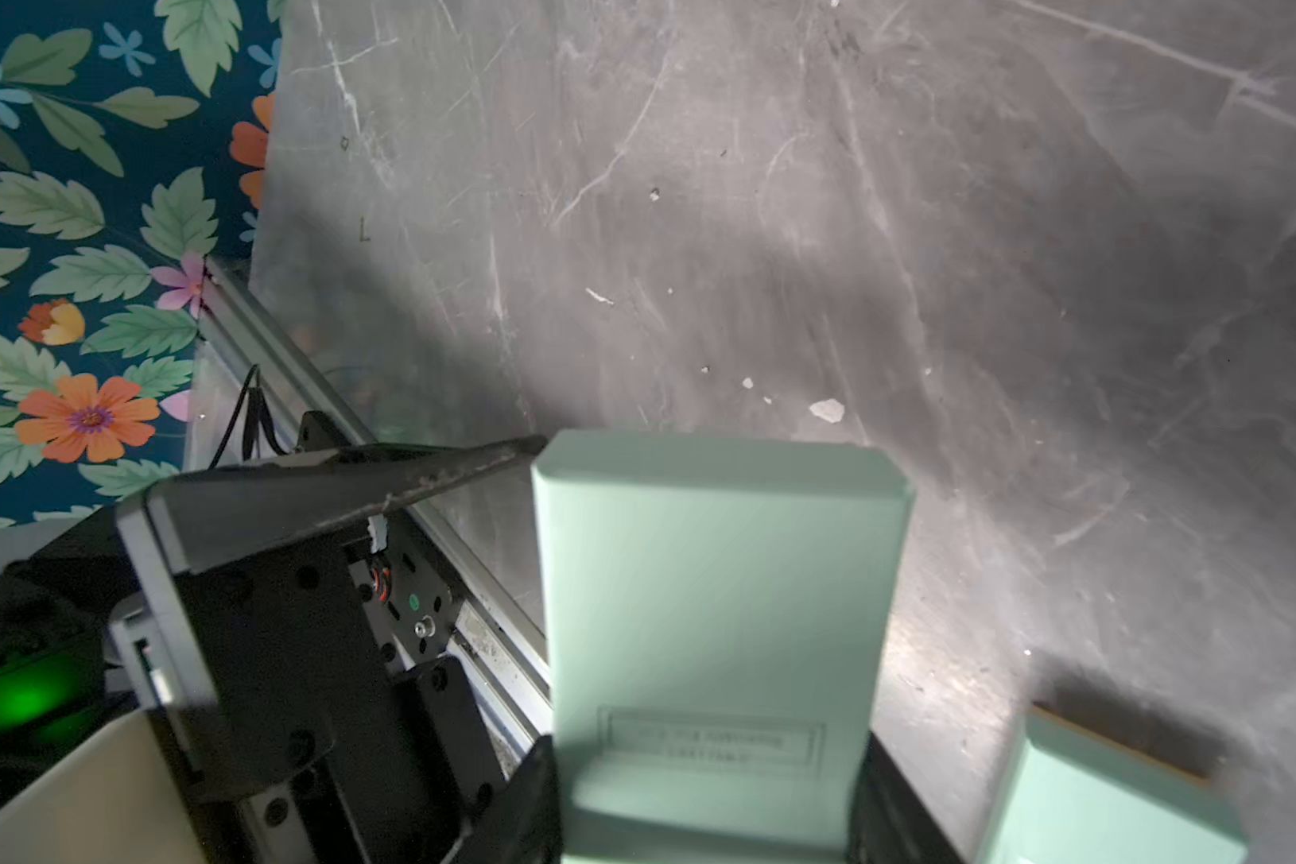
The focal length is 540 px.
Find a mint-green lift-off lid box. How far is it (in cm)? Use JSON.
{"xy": [719, 551], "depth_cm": 7.9}
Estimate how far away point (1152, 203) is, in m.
0.155
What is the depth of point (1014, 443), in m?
0.179
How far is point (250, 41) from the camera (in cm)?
43.4
